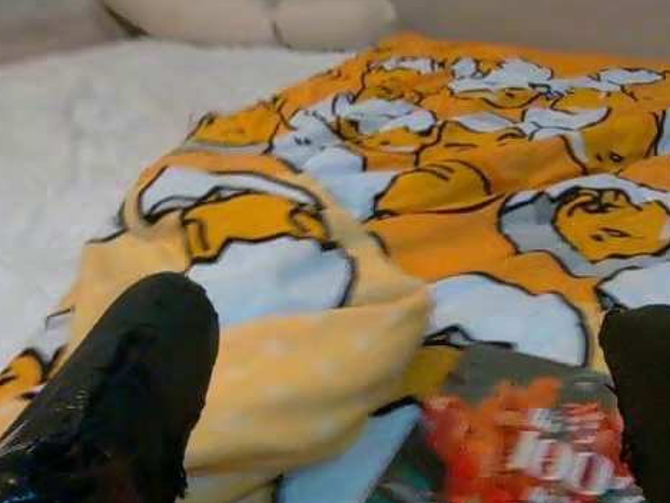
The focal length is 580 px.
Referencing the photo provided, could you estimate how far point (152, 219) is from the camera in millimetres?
400

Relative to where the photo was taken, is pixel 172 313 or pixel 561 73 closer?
pixel 172 313

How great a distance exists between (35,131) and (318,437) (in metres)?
0.74

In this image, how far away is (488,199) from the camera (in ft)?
1.64

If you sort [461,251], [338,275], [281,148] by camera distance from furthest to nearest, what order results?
[281,148] → [461,251] → [338,275]

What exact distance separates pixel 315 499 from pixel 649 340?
8.26 inches

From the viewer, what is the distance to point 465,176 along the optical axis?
53.8cm

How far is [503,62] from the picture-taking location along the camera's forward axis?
3.251ft

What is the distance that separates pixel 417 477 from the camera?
0.874 ft

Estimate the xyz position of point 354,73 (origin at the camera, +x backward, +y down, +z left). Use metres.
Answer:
(-0.972, -0.290, -0.031)

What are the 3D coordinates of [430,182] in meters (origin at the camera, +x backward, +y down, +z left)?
(-0.526, -0.061, -0.085)

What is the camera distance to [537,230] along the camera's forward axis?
47.9cm

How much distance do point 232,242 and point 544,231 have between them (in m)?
0.26

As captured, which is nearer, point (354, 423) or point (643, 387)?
point (643, 387)

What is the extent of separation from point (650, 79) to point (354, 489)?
33.79 inches

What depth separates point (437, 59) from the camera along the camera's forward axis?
1.01m

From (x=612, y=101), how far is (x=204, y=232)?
655mm

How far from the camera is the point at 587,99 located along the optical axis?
0.80 m

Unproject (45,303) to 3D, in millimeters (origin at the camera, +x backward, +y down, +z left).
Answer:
(-441, 38, 212)

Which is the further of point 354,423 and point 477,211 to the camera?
point 477,211

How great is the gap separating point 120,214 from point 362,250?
17.8 centimetres

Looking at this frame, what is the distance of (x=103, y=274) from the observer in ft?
1.17

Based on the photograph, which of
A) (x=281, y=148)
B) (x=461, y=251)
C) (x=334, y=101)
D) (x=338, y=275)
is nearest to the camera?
(x=338, y=275)
